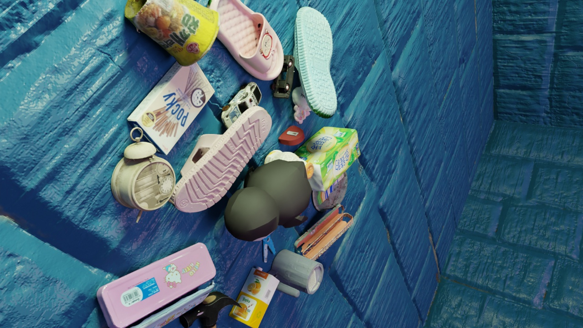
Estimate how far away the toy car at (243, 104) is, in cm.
80.8
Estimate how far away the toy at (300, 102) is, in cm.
97.8
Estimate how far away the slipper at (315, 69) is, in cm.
92.6
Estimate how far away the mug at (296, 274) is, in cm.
101.4
